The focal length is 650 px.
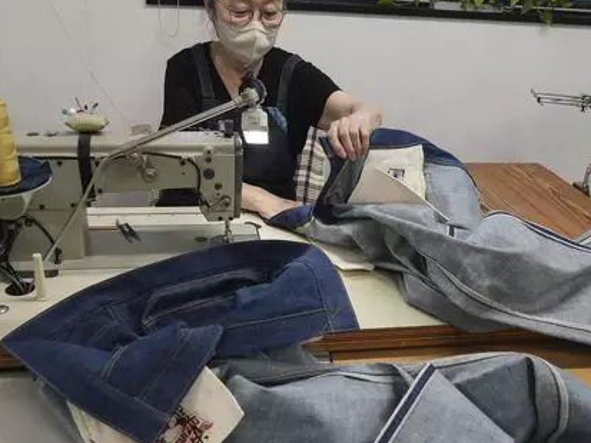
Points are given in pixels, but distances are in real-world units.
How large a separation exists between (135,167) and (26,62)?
1.46 m

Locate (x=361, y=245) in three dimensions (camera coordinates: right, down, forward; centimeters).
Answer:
(13, 5, 126)

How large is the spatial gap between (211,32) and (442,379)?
76.2 inches

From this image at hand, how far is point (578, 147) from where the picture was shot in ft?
9.63

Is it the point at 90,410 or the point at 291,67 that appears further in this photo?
the point at 291,67

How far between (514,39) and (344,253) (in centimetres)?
176

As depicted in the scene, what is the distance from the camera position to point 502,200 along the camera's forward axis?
5.70 ft

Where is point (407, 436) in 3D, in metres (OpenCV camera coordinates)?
(0.13, 0.26, 0.78)

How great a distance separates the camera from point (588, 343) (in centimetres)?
107

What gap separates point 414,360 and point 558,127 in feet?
7.05

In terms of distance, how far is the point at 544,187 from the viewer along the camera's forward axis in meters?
1.86

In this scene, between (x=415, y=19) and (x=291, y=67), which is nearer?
(x=291, y=67)

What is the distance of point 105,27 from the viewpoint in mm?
2393

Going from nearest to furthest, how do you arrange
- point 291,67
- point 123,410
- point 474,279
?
point 123,410
point 474,279
point 291,67

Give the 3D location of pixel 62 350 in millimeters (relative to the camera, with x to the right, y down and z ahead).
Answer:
(-303, 168, 841)

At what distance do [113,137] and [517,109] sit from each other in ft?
6.80

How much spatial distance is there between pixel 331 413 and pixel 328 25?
1.99m

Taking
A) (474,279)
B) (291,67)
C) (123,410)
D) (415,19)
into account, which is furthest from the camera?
(415,19)

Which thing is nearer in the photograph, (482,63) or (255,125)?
(255,125)

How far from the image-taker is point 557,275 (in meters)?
1.09

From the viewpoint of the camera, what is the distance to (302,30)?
2.52 m

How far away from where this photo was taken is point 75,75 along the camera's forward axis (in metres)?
2.44

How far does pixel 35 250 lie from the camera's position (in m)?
1.22
